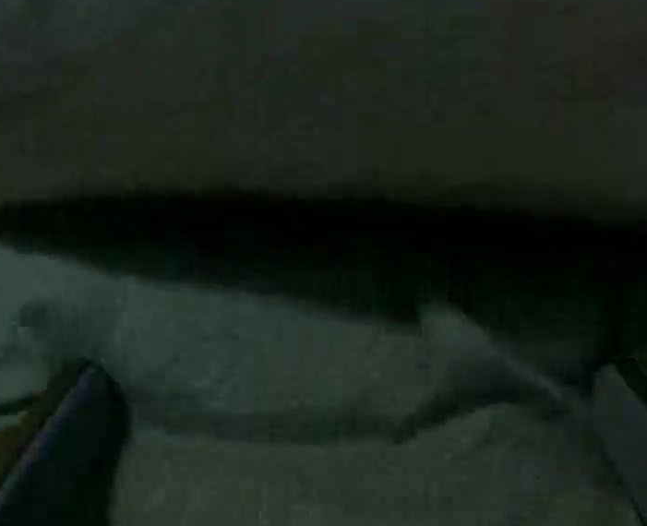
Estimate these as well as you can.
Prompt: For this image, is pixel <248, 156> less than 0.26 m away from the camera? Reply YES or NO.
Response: YES

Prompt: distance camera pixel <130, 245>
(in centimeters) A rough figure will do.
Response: 12 cm or so.

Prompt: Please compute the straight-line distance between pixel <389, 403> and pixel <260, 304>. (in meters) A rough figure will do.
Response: It comes to 0.03 m.

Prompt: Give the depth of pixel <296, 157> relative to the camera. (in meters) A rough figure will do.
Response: Maybe 0.10 m.

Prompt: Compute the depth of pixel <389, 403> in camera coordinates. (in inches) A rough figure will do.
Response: It's roughly 4 in from the lens.

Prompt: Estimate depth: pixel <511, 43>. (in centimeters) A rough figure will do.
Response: Estimated at 11 cm.

